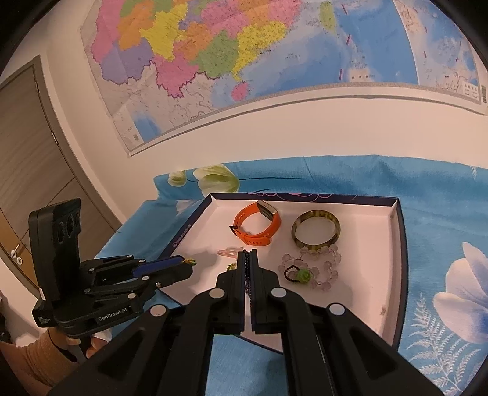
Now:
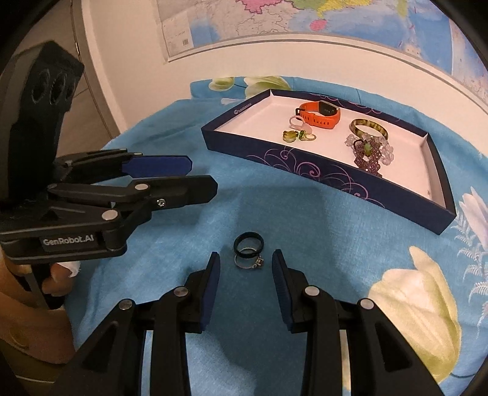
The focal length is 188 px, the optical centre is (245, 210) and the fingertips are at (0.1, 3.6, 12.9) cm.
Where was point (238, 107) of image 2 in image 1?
[184, 227]
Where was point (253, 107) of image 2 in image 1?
[200, 219]
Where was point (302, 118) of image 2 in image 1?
[238, 236]
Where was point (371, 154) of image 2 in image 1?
[307, 280]
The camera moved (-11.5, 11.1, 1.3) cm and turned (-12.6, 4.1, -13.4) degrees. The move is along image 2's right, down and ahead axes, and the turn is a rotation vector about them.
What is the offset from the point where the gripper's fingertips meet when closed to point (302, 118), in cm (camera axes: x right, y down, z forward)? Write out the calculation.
In image 1: (238, 236)
Lens distortion: too large to triangulate
Estimated depth: about 24.7 cm
Right of the camera: about 8.5 cm
Down from the camera: about -13.7 cm
From the fingertips = (right, down, depth) - fingertips = (8.5, -13.7, 24.7) - (0.1, 3.6, 12.9) = (8.4, -17.3, 11.8) cm
Between the fingers? no
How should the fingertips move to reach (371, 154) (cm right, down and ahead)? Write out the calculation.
In image 1: (307, 280)
Lens distortion: too large to triangulate
Estimated depth: about 17.3 cm
Right of the camera: about 14.4 cm
Down from the camera: about -6.5 cm
From the fingertips = (right, down, depth) - fingertips = (14.4, -6.5, 17.3) - (0.1, 3.6, 12.9) = (14.3, -10.1, 4.4) cm
Between the fingers? no
